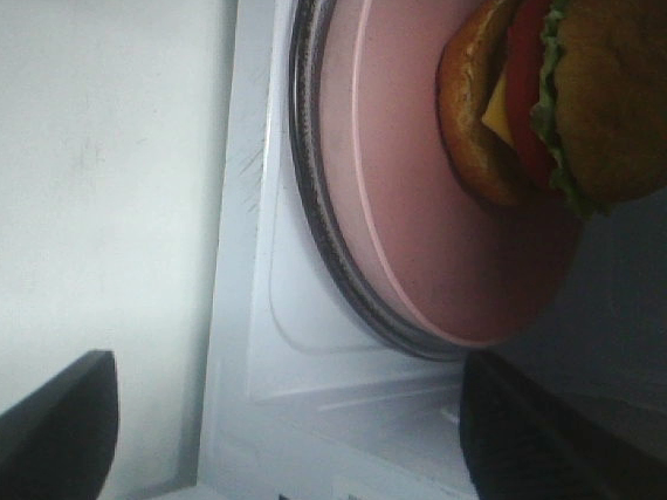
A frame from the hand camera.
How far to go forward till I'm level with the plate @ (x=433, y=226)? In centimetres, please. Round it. 16
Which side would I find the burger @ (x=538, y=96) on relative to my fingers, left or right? right
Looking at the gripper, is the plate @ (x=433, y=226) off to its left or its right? right
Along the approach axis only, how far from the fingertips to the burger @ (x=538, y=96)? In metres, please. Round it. 0.14
